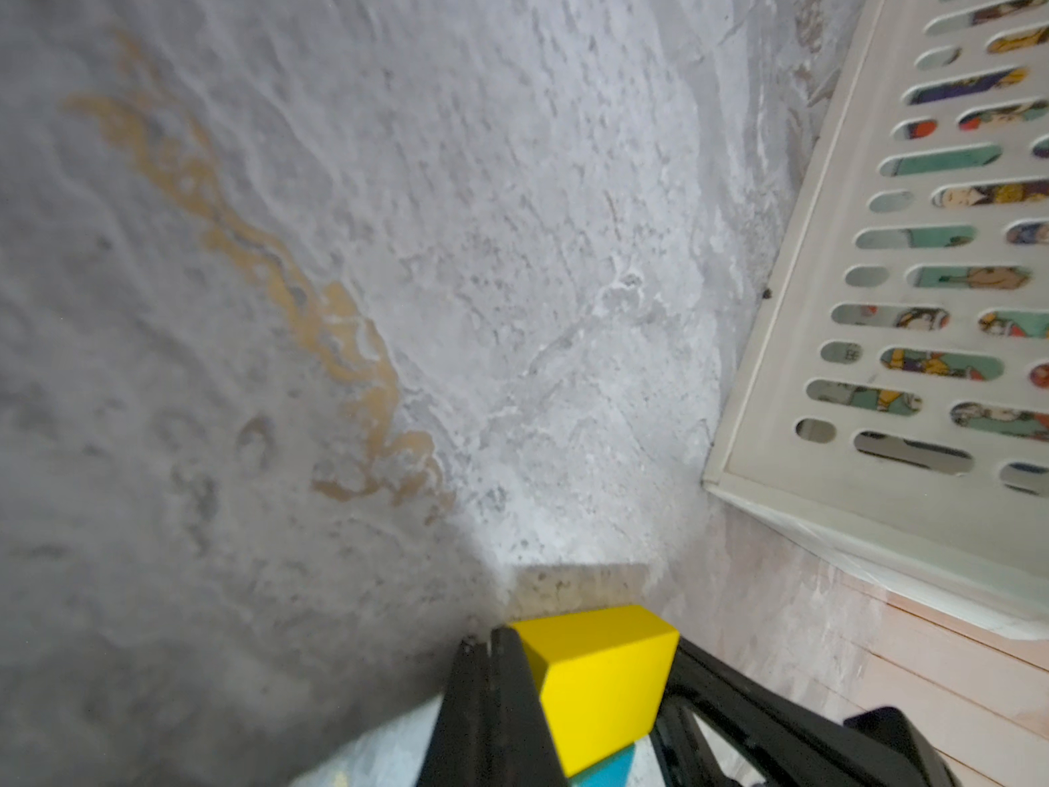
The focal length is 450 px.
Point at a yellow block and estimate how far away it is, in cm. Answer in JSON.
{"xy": [601, 657], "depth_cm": 10.4}
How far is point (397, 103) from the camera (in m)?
0.07
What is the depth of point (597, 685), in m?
0.10
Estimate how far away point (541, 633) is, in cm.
10.4
